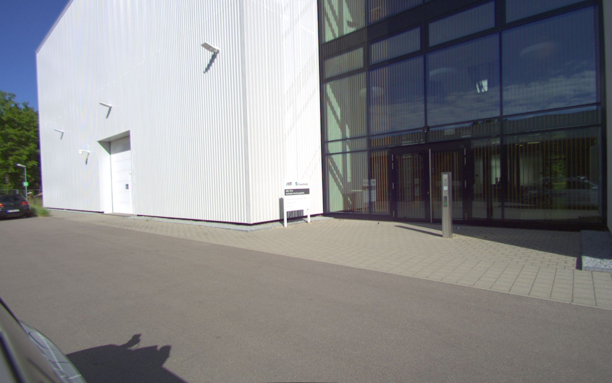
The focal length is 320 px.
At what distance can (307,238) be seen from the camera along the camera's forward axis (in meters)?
8.02

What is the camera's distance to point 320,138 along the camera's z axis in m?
13.0

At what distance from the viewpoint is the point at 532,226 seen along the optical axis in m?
8.47

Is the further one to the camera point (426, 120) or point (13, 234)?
point (13, 234)

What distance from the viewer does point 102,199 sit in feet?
64.7

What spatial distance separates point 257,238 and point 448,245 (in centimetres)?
456

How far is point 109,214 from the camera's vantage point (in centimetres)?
1931

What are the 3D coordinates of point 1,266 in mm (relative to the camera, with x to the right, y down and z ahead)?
(-6082, 1503, 6445)

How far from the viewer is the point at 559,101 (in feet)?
26.2

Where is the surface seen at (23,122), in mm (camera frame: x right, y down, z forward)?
(-36652, -8672, 41924)

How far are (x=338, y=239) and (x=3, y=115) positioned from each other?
55.5 metres

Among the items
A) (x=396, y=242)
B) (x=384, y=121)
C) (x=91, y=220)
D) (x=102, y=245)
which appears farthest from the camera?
(x=91, y=220)

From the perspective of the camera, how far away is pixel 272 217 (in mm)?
10854

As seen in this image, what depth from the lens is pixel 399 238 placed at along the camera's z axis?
752 cm

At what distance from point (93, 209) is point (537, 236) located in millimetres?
22971

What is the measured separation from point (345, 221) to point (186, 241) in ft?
18.5

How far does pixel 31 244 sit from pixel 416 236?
10.8 metres

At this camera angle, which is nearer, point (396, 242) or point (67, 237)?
point (396, 242)

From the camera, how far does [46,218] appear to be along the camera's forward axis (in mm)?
18613

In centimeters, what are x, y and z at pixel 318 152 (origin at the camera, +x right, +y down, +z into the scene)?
(70, -148, 1286)

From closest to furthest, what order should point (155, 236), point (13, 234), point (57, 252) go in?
1. point (57, 252)
2. point (155, 236)
3. point (13, 234)

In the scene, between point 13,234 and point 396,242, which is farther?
point 13,234

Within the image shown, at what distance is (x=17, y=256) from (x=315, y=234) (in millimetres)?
7206
